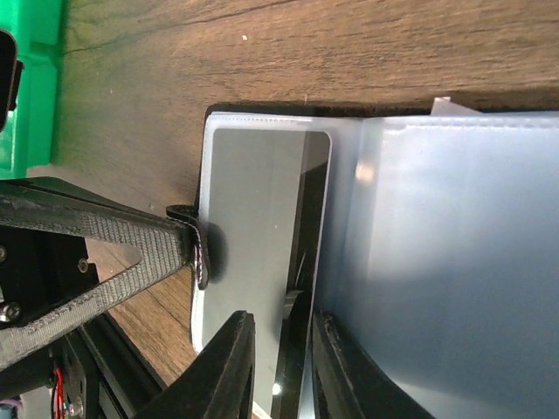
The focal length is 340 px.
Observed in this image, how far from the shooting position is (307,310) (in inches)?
3.57

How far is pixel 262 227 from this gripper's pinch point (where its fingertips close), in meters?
0.031

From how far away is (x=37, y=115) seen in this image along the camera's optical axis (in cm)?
30.9

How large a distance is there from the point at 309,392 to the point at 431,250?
0.052 meters

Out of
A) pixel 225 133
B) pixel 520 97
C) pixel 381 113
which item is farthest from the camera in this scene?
pixel 225 133

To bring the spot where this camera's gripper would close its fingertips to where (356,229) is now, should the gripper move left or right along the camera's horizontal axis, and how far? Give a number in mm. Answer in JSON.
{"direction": "right", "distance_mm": 17}

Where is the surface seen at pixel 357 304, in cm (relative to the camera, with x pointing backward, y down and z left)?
(-8.1, 2.3, -1.9)

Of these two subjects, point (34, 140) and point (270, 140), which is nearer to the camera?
point (270, 140)

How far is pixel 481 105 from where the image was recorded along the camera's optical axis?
70mm

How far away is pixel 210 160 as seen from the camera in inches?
4.86

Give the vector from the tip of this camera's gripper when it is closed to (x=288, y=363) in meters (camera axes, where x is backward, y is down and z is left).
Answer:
(-0.001, 0.009, -0.002)

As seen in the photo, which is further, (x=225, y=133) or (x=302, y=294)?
(x=225, y=133)

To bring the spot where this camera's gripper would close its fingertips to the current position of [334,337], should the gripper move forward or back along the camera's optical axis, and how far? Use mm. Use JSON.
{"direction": "back", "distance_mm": 20}

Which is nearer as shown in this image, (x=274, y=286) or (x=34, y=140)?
(x=274, y=286)

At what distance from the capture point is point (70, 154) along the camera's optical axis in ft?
0.972

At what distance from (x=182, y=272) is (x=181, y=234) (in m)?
0.047

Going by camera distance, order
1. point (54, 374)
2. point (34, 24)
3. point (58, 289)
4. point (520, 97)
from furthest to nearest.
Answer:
1. point (54, 374)
2. point (34, 24)
3. point (58, 289)
4. point (520, 97)

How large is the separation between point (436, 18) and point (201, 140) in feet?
0.324

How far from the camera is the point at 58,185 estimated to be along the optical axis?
0.137 metres

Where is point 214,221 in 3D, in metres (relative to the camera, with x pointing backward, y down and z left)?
(-0.122, 0.004, 0.023)

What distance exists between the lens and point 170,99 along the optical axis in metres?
0.163

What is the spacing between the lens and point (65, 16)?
0.287 m

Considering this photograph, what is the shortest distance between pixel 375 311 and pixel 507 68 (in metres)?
0.057

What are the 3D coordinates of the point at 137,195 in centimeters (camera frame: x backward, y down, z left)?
(-19.6, -0.8, 8.1)

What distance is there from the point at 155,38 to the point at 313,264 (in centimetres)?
14.9

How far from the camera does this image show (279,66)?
110 millimetres

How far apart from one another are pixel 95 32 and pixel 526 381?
0.951 ft
